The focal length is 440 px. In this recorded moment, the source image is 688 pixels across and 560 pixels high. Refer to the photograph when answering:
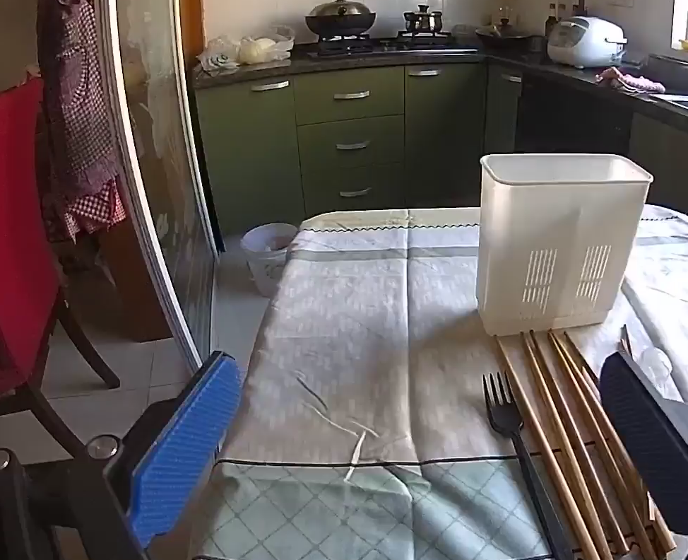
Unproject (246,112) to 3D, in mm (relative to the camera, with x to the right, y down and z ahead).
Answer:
(-410, -651, 1623)

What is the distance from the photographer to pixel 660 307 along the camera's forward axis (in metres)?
0.376

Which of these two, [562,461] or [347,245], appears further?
[347,245]

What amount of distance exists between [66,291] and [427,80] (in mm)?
1938

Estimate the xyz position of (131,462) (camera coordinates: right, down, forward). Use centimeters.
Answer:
(-4.4, 3.7, 7.4)

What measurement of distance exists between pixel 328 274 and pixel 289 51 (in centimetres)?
168.2

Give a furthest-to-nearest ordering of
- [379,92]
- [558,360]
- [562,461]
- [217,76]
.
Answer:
1. [379,92]
2. [217,76]
3. [558,360]
4. [562,461]

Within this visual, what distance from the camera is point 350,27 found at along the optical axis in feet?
5.479

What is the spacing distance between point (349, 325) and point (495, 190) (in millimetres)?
194

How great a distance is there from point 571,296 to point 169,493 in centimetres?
36.6

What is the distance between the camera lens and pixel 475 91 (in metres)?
1.742

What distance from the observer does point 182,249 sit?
1.233m

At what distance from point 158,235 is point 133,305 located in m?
0.542

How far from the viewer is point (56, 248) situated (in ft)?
5.674

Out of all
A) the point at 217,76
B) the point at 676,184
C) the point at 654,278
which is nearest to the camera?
the point at 654,278

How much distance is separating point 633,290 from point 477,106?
63.84 inches

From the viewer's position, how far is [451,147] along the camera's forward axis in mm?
1893

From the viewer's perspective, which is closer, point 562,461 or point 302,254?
point 562,461

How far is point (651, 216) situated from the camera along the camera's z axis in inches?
21.01

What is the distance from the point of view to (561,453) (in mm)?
274

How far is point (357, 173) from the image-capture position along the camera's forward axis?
1881 mm

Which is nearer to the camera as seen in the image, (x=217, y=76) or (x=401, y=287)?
(x=401, y=287)

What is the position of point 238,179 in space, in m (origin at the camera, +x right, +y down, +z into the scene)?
(-0.459, -0.413, 1.786)
